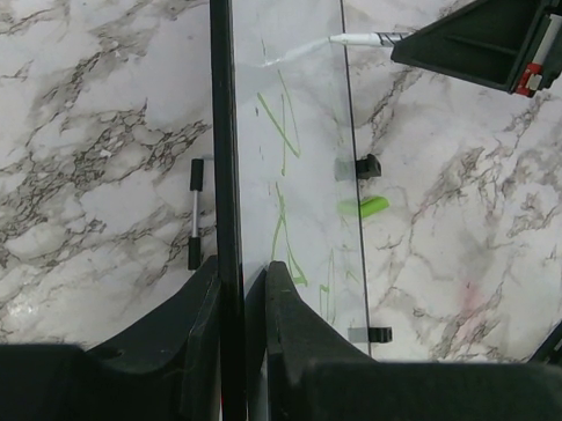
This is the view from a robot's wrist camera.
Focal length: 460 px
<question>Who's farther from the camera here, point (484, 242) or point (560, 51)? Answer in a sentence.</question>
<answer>Point (484, 242) is farther.</answer>
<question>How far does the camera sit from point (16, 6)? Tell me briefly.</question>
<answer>About 0.345 m from the camera.</answer>
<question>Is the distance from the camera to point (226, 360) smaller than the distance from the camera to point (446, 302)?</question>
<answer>Yes</answer>
